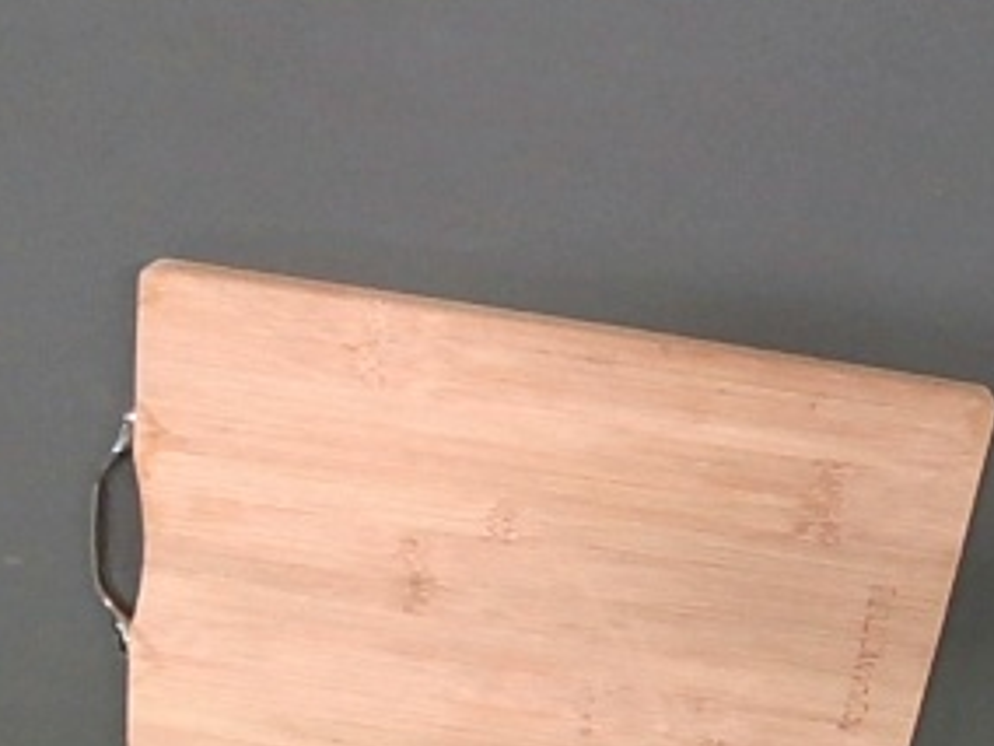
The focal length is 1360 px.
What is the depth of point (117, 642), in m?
0.58
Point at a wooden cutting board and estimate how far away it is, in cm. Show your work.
Pixel: (533, 586)
Edge pixels: (146, 525), (931, 646)
Size in the image = √((931 − 146)² + (646 − 525)²) = 794 px
True size ≈ 32.2 cm
Depth = focal length × true size / size in the image = 1360 × 32.2 / 794 = 55.2 cm
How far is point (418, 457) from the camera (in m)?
0.53
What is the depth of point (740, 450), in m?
0.52
